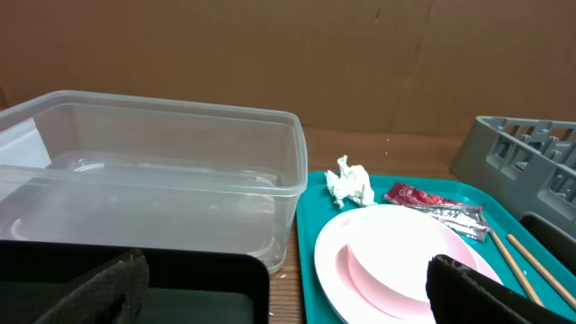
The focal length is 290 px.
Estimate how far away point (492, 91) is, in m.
0.630
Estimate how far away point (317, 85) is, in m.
0.587
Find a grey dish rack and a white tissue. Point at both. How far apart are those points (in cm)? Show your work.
Grey dish rack: at (515, 161), depth ≈ 42.2 cm
White tissue: at (348, 187), depth ≈ 39.9 cm
Gap across the image ≈ 25.1 cm
Depth gap = 42.2 - 39.9 = 2.3 cm
Total distance = √(gap across the image² + depth gap²) = √(25.1² + 2.3²) = 25.2 cm
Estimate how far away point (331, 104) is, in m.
0.611
